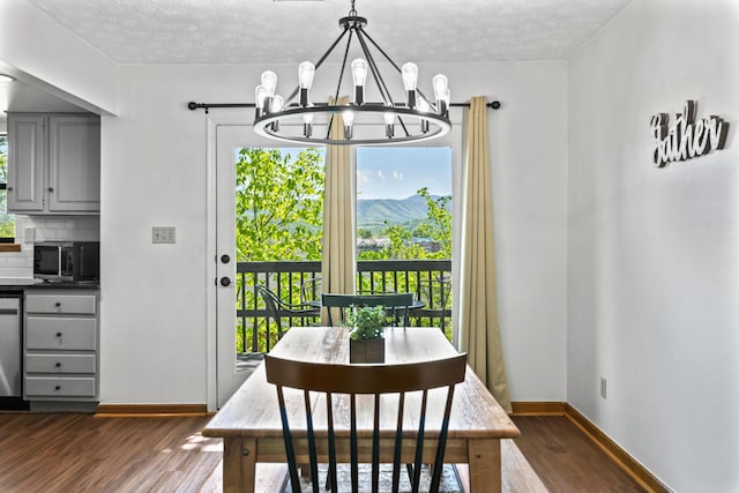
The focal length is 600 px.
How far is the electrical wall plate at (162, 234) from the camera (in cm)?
432.0
